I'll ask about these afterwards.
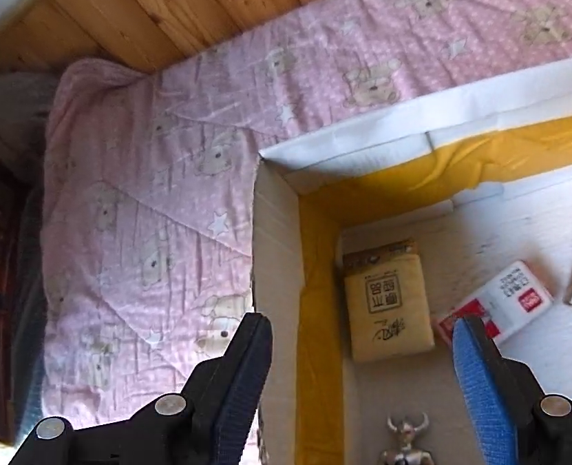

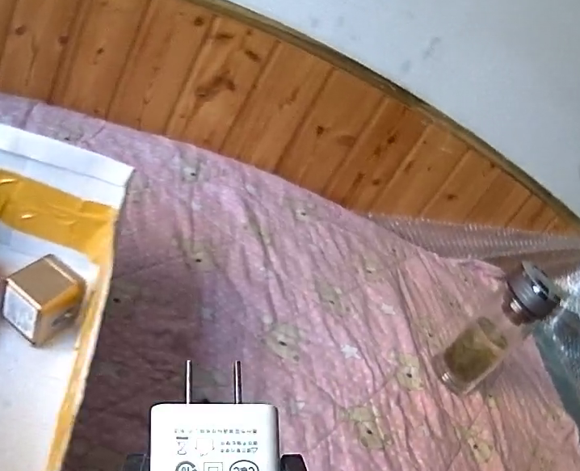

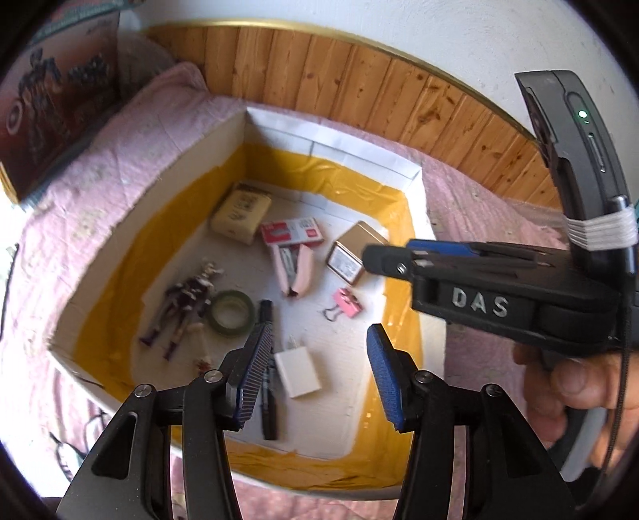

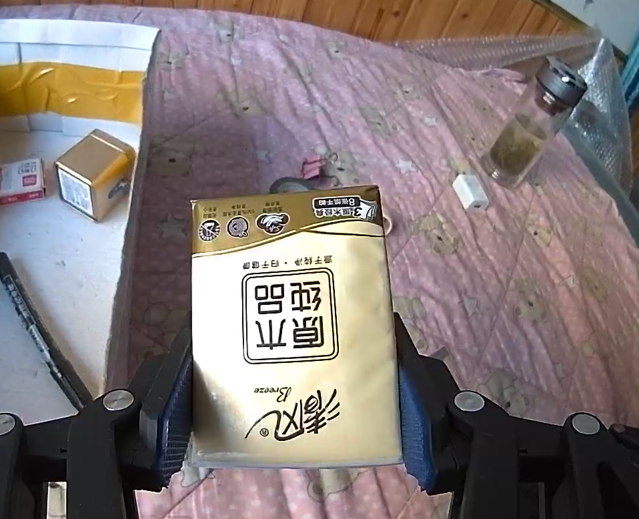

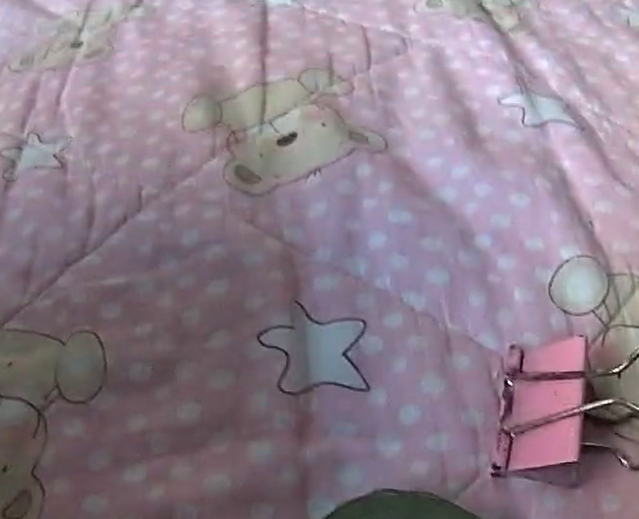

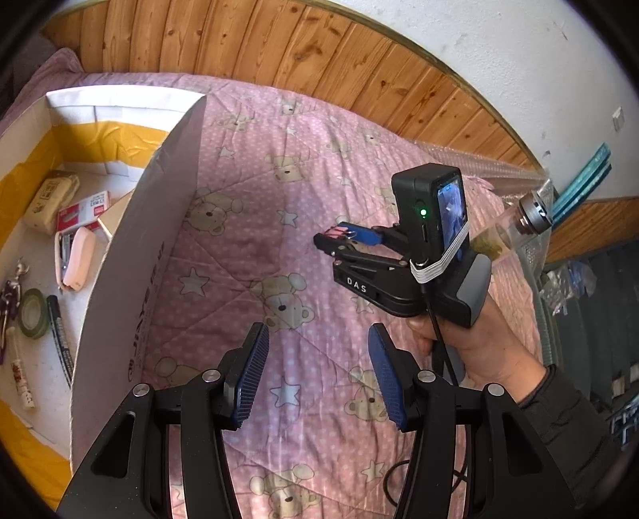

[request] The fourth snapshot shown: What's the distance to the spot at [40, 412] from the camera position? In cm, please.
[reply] approximately 20.2 cm
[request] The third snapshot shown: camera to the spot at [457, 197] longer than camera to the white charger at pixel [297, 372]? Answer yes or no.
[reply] yes
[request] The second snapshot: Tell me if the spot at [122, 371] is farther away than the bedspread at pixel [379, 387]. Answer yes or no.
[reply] no
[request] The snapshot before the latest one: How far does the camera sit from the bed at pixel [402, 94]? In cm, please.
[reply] approximately 20.8 cm
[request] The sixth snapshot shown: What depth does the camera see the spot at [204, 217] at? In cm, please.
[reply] approximately 23.6 cm
